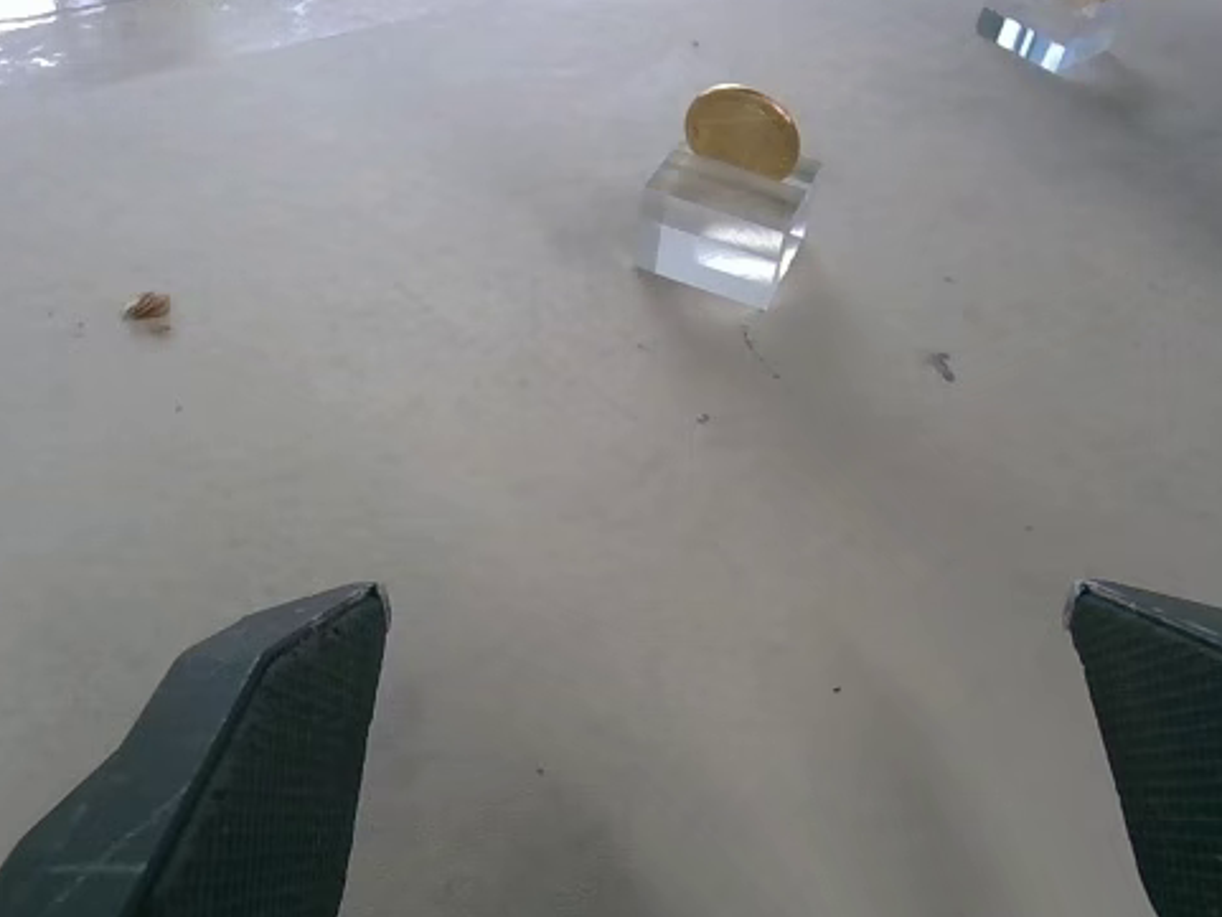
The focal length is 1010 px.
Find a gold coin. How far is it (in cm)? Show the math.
Pixel: (735, 125)
Edge pixels: (690, 110), (799, 145)
Size in pixels = √((799 − 690)² + (145 − 110)²) = 114 px
Physical size ≈ 2.4 cm
Distance from the camera = focal length × physical size ÷ size in pixels = 1010 × 2.4 ÷ 114 = 21.3 cm
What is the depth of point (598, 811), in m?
0.127
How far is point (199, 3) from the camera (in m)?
0.253
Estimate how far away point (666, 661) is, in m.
0.143
